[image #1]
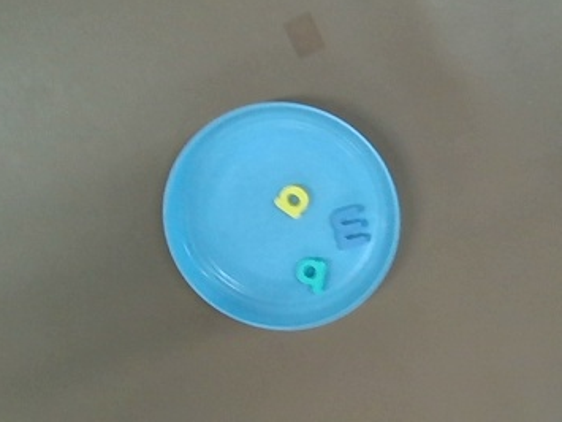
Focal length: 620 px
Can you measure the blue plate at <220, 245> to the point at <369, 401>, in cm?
21.2 centimeters
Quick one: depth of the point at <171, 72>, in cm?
52.2 centimeters
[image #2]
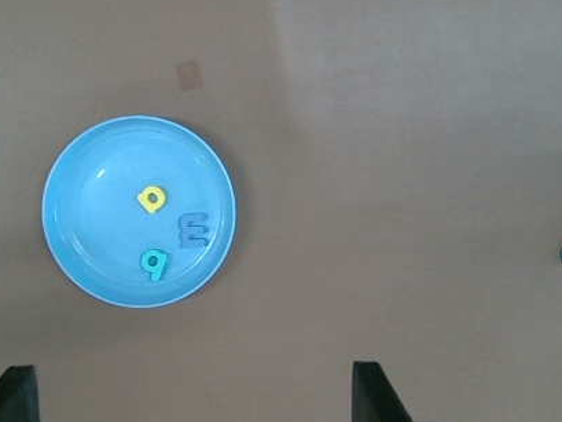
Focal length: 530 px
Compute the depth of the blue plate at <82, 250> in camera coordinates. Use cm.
54.8 centimeters
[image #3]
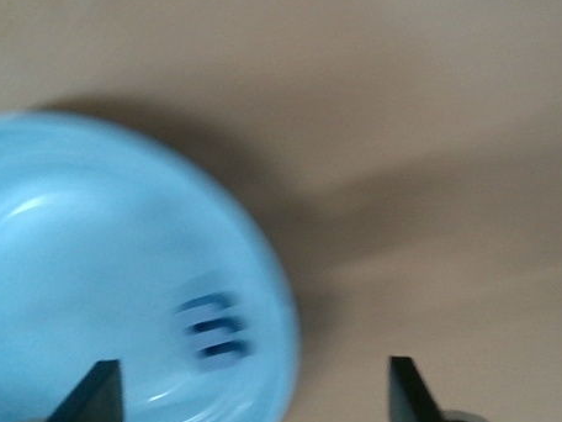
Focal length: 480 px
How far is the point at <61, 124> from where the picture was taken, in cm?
17.9 centimeters
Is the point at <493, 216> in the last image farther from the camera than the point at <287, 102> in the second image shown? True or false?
false
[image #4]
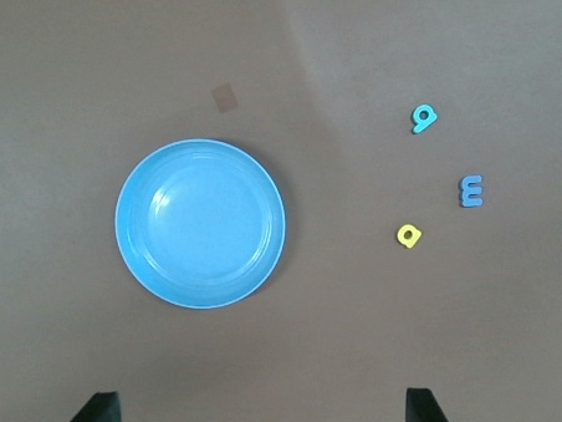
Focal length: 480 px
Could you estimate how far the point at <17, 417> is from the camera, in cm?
61.4 centimeters
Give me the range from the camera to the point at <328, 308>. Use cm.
59.1 centimeters
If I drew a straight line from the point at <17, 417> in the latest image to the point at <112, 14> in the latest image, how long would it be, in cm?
51.2 centimeters
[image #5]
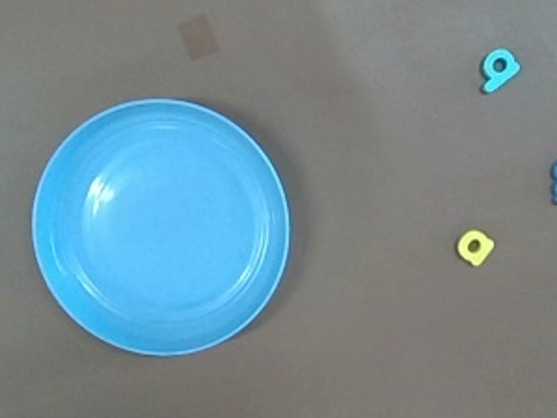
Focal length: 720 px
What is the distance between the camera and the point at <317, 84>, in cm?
56.9 centimeters
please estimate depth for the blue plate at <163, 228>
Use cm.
57.7 centimeters
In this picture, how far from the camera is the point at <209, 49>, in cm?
57.0 centimeters
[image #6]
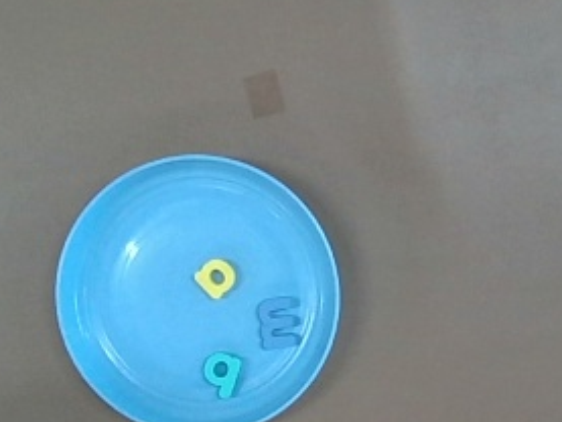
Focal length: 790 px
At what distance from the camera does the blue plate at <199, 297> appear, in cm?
56.9 centimeters
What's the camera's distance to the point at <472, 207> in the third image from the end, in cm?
57.5 centimeters
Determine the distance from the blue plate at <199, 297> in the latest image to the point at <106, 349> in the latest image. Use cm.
7.7 centimeters
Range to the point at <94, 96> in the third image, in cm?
19.5 centimeters
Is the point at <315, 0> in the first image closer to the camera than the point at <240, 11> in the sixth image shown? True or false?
true
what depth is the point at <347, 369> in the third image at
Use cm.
23.7 centimeters
